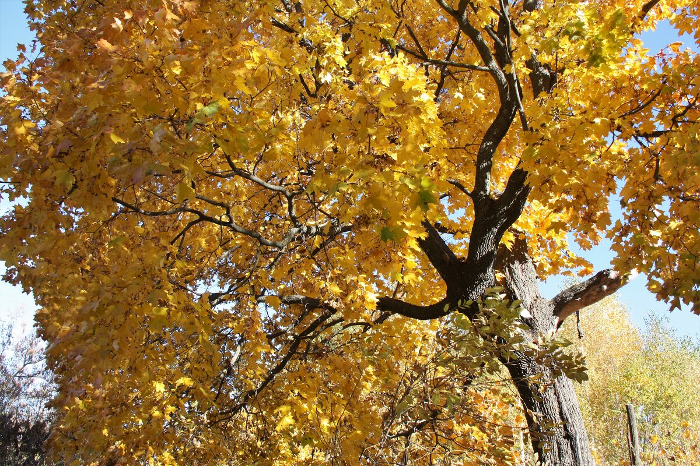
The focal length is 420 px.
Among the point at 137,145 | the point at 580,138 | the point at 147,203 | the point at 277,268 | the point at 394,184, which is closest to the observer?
the point at 137,145

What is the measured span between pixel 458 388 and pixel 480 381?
55 centimetres

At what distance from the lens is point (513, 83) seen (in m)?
4.33

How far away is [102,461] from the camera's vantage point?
4.00 meters

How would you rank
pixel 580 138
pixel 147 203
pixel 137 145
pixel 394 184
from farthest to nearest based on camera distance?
pixel 147 203
pixel 580 138
pixel 394 184
pixel 137 145

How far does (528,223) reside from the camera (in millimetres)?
5707

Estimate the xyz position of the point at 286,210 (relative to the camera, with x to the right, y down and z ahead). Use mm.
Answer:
(-813, -286, 5402)

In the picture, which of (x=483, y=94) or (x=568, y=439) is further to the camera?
(x=483, y=94)

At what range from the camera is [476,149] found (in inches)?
217

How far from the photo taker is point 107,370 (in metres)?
2.60

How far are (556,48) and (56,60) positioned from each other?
384 centimetres

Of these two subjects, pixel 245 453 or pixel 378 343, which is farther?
pixel 245 453

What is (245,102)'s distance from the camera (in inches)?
135

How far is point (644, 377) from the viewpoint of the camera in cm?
2042

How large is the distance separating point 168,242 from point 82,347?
138 centimetres

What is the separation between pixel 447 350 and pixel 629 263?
5.98ft

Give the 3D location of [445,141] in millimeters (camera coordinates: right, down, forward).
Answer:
(1035, -984, 4574)

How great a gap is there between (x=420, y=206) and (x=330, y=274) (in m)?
1.70

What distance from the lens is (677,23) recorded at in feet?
15.8

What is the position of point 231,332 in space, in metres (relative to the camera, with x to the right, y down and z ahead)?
(-1.37, 1.15, 4.89)

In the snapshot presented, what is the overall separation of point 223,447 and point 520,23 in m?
6.05

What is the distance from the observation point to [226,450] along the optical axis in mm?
4574

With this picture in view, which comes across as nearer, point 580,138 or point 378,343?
point 580,138
